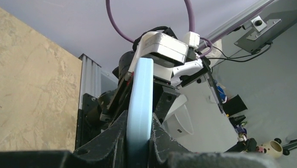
the blue case @ (139,108) or the spot at (49,33) in front: The blue case @ (139,108)
the spot at (76,65) distance from lens: 27.1 inches
camera range to the spot at (111,91): 20.7 inches
the spot at (24,47) distance from lens: 21.0 inches
depth reading for the spot at (264,93): 105.6 inches
distance from camera to the spot at (157,81): 9.2 inches
estimated depth of the spot at (91,128): 22.3 inches
straight-line distance the spot at (157,81) to the spot at (24,47): 19.3 inches
